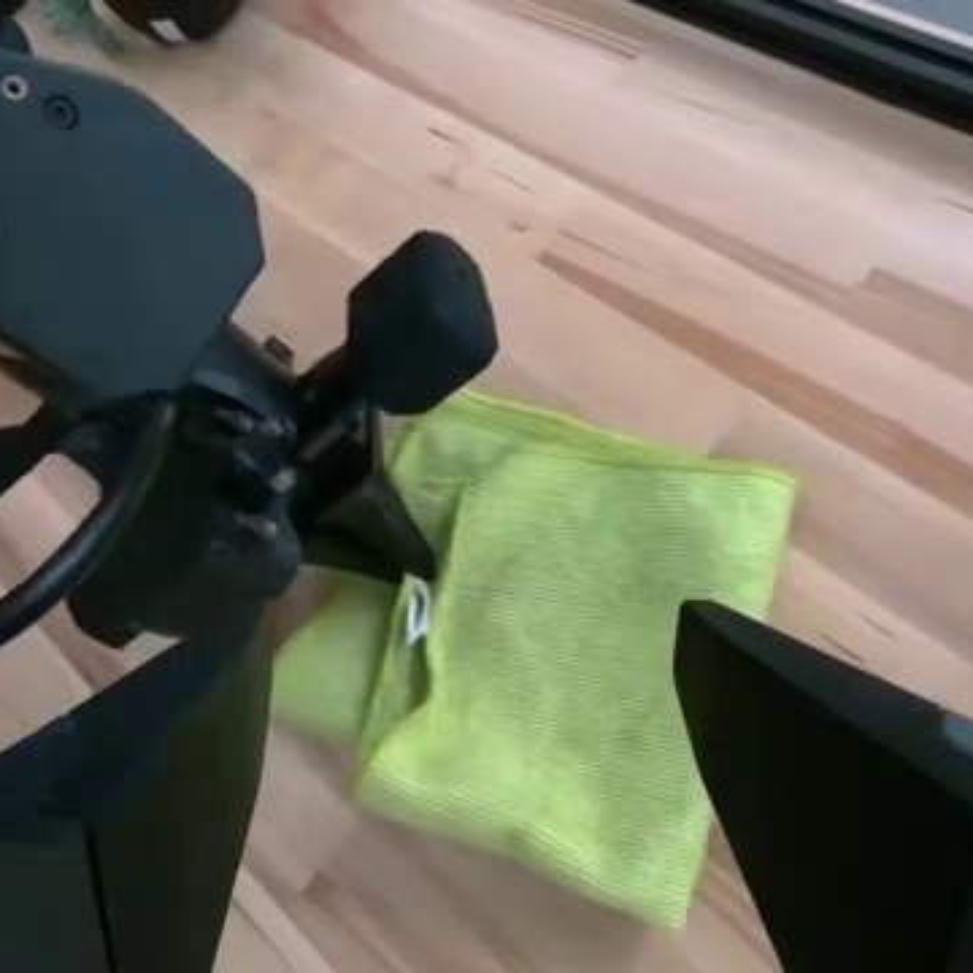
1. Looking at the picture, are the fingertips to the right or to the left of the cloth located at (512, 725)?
left
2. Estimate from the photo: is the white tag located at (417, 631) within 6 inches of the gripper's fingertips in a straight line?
no
